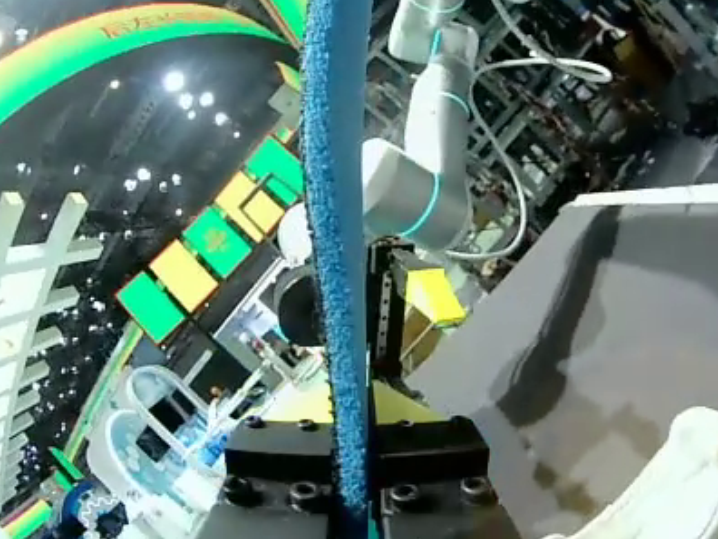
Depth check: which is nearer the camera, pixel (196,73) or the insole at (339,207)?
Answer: The insole at (339,207)
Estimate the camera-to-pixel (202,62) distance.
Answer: 4.67 m
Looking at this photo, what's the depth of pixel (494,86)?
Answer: 2.13 m
